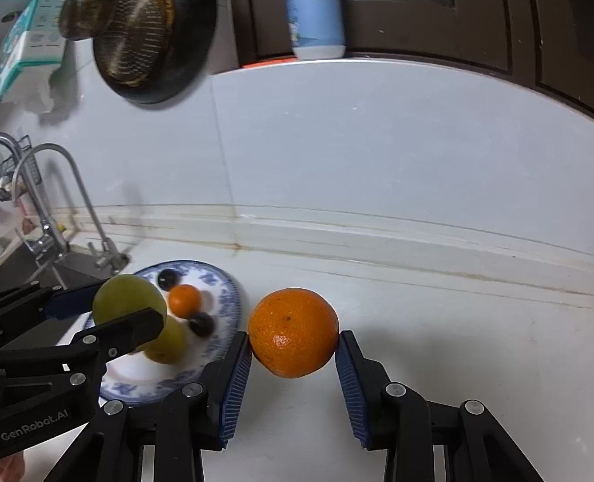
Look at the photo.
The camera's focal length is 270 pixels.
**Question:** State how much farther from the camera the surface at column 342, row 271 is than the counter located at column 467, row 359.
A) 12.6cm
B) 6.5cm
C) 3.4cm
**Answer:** A

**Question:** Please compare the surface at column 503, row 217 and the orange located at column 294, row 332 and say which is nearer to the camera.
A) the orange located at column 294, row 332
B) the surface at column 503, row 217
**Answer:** A

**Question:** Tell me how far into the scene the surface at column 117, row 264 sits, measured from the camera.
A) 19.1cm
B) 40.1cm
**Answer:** B

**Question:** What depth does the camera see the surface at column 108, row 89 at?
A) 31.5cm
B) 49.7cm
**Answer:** A

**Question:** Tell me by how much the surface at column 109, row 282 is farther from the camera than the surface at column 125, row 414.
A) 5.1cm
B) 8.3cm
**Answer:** B

